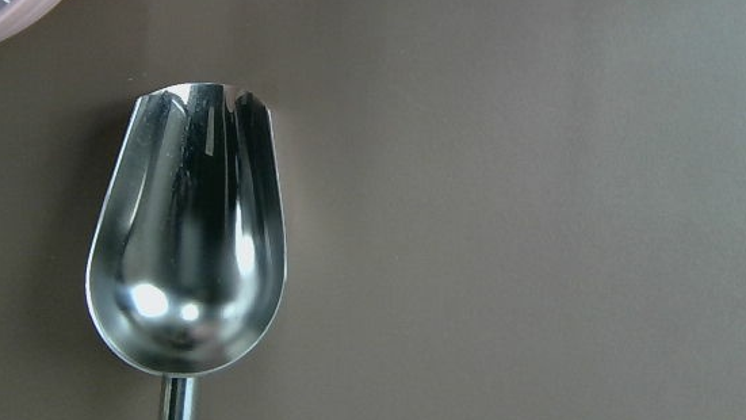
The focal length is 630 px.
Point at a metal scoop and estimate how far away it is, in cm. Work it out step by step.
Location: (186, 275)
Edge pixels: (92, 245), (280, 295)
Size in the image = √((280 - 92)² + (295 - 245)²) = 195 px
Real size ≈ 9.7 cm
Distance from the camera = focal length · real size / size in the image = 630 · 9.7 / 195 = 31.3 cm
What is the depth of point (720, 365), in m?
0.356
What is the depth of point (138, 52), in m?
0.346
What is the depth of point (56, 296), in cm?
34.6
